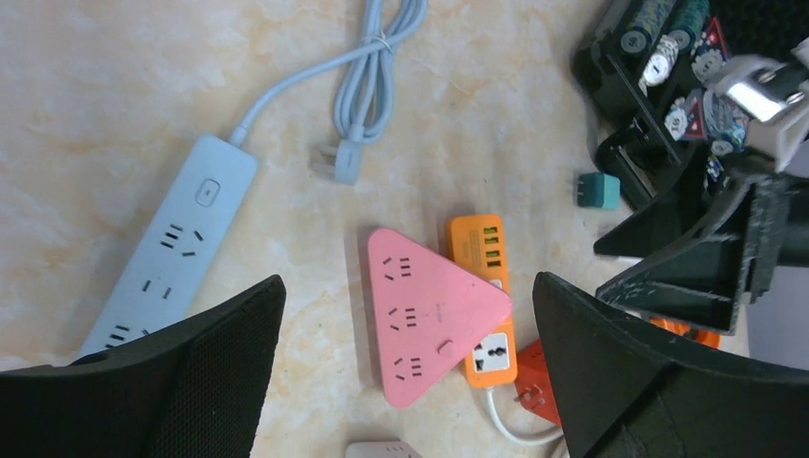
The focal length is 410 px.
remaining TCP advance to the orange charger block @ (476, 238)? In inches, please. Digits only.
6.1
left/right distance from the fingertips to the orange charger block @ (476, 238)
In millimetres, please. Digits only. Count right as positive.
59
